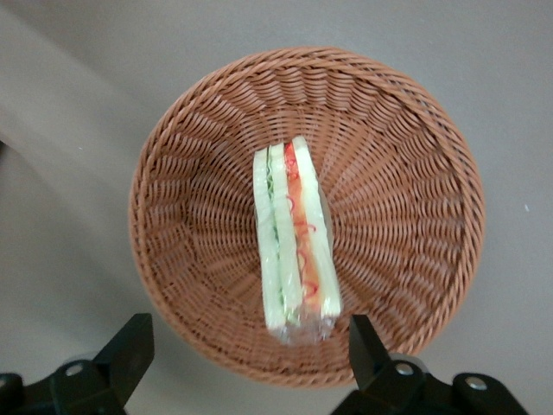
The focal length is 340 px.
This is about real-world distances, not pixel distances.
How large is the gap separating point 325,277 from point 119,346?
0.442 ft

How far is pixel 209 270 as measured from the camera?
341mm

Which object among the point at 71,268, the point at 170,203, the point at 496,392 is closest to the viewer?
the point at 496,392

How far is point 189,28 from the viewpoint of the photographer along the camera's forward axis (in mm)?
298

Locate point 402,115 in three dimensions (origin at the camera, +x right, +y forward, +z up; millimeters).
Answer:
(97, 263, 76)

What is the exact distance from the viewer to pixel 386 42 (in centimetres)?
28.8

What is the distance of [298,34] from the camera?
0.959ft

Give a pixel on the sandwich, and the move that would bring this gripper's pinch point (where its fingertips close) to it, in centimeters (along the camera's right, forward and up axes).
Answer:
(295, 240), offset (2.4, 7.1, 3.2)

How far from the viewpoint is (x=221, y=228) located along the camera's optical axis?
0.326m

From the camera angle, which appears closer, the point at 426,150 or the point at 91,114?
the point at 426,150

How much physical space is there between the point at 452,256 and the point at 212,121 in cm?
23.4

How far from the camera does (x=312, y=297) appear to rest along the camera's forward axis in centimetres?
21.4

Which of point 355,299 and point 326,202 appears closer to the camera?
point 326,202

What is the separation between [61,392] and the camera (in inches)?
3.70

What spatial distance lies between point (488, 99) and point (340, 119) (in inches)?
5.15

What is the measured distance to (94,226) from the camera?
0.350 meters

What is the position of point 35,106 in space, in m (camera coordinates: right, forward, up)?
(-0.238, 0.326, 0.103)

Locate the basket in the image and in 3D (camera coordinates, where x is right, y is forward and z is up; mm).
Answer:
(207, 147), at (-66, 311, 60)

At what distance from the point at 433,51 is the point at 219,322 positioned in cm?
31.5
